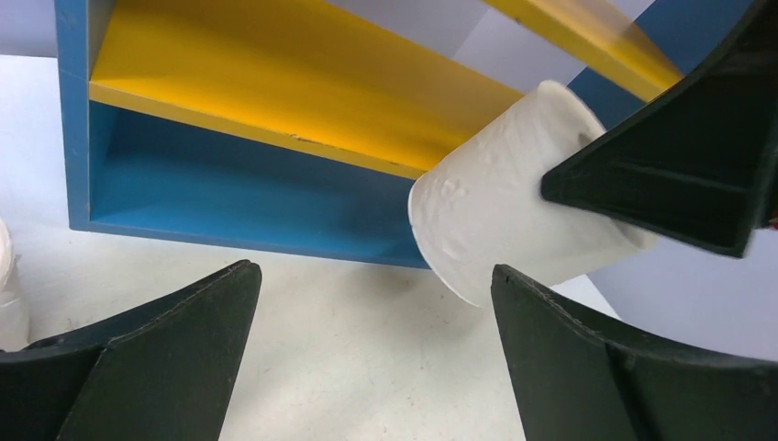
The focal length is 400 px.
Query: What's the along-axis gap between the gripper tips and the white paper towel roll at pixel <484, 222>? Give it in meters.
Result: Estimated 0.06m.
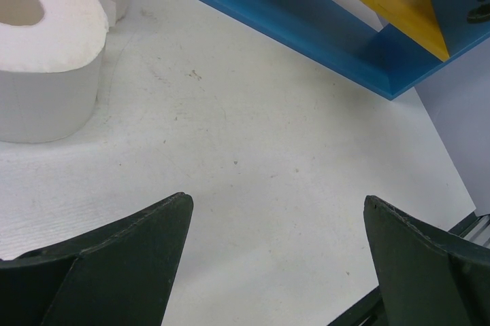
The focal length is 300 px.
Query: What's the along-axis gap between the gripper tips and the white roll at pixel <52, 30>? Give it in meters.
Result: Estimated 0.12m.
